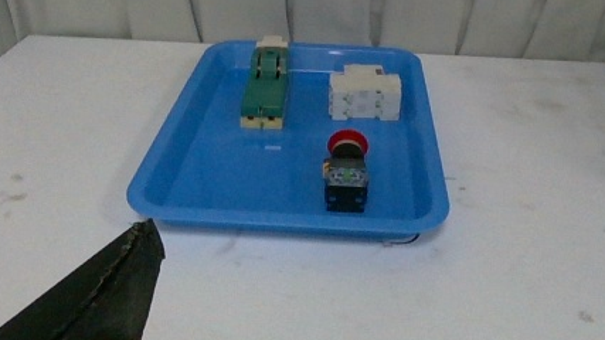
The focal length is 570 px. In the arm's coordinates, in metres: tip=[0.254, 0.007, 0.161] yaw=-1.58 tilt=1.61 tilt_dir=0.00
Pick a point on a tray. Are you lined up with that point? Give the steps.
Tray: at (210, 169)
Going straight down, the gripper lands: below the picture
Gap right in the picture ≈ -0.112 m
Gap up in the picture ≈ 0.363 m
Picture right, in the arm's axes = (cos(yaw), sin(yaw)) = (cos(-1.58), sin(-1.58)) = (-0.009, -1.000)
Picture up, in the arm's axes = (-sin(yaw), cos(yaw)) = (1.000, -0.009)
Move = gap right × picture right + gap up × picture up = -0.112 × (-0.009, -1.000) + 0.363 × (1.000, -0.009) = (0.364, 0.109) m
Target = tip + move = (0.254, 0.007) + (0.364, 0.109) = (0.618, 0.116) m
Distance to move = √(0.364² + 0.109²) = 0.380 m
Lined up (within 0.02 m)? 0.380 ≥ 0.02, so no
